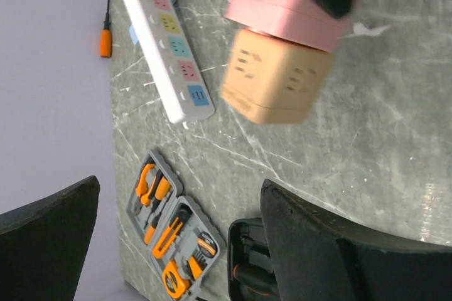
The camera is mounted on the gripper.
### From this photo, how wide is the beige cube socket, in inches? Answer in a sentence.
Width-wise, the beige cube socket comes in at 2.8 in.

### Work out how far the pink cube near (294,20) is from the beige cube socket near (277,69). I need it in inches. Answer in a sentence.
As the crow flies, the pink cube near (294,20) to the beige cube socket near (277,69) is 1.2 in.

